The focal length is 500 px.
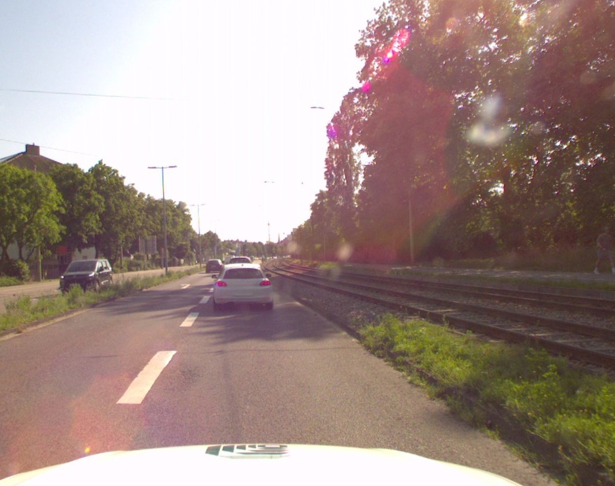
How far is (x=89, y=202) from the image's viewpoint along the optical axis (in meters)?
52.2

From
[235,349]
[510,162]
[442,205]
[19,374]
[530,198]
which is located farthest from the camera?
[442,205]

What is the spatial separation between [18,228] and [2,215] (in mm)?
4743

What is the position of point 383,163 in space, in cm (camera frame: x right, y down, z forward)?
(527, -576, 3846)

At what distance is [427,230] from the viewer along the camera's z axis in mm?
48451

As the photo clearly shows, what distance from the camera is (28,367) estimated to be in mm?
6832

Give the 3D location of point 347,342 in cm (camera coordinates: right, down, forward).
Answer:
(60, 172, 890)

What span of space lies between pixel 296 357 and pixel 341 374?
1.25 metres

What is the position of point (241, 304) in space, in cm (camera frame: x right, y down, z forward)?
(-194, 168, 1378)

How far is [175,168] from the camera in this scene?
38.4 metres

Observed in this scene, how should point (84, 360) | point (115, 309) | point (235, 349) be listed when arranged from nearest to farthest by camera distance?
point (84, 360) < point (235, 349) < point (115, 309)

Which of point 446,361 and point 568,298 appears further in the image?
point 568,298

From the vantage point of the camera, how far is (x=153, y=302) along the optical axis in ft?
59.2

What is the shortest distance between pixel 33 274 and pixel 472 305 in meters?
45.9

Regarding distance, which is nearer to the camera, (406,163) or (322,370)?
(322,370)

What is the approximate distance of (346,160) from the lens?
73.7m

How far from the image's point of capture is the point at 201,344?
8782 mm

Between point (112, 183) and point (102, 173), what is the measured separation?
185 cm

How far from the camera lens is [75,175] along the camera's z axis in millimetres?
51687

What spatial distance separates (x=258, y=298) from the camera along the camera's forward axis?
13.9 m

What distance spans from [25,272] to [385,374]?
39.4 m

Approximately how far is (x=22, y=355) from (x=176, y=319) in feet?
16.7
